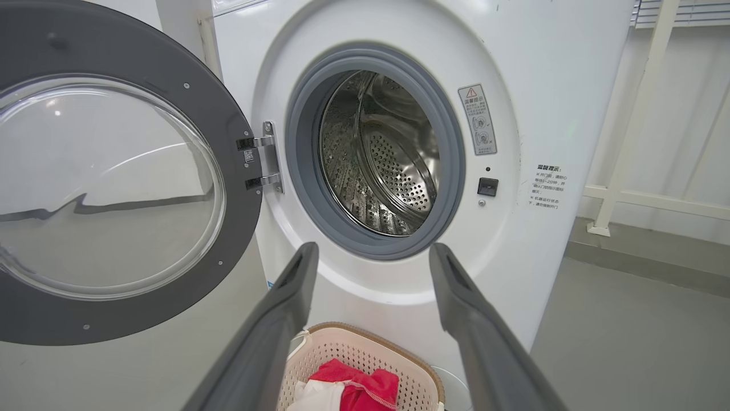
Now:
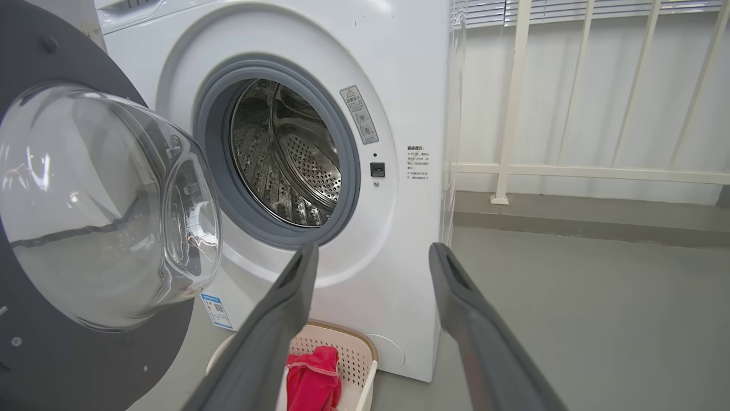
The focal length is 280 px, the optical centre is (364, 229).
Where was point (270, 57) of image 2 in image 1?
[382, 46]
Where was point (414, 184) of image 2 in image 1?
[537, 212]
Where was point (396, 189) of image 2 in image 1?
[508, 213]
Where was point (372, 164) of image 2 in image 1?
[481, 179]
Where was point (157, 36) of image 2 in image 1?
[266, 19]
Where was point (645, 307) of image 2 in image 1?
out of view
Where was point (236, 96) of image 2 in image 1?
[333, 88]
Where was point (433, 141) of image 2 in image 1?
[575, 163]
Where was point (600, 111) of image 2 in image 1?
out of view
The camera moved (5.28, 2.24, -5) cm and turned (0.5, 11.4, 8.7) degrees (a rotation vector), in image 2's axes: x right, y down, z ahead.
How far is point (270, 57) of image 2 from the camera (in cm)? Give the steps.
Match in image 1: (382, 46)
Lens distortion: small
Corrected for the turn = (382, 46) rotated by (-0.5, -11.4, -8.7) degrees = (298, 50)
Parallax in x = 298 - 270 = 28 px
Pixels from centre = 298 - 364 = -66 px
Depth = (focal length × move right - pixels from centre × move ahead) / parallax = (280 × 5.28 - (-66) × (-5)) / 28 = (1478.4 - 330) / 28 = 1148.4 / 28 = 41.0 cm
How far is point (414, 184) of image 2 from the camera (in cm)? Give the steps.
Match in image 1: (537, 212)
Lens distortion: small
Corrected for the turn = (537, 212) rotated by (-0.5, -11.4, -8.7) degrees = (464, 196)
Parallax in x = 464 - 414 = 50 px
Pixels from centre = 464 - 364 = 100 px
Depth = (focal length × move right - pixels from centre × move ahead) / parallax = (280 × 5.28 - 100 × (-5)) / 50 = (1478.4 - (-500)) / 50 = 1978.4 / 50 = 39.6 cm
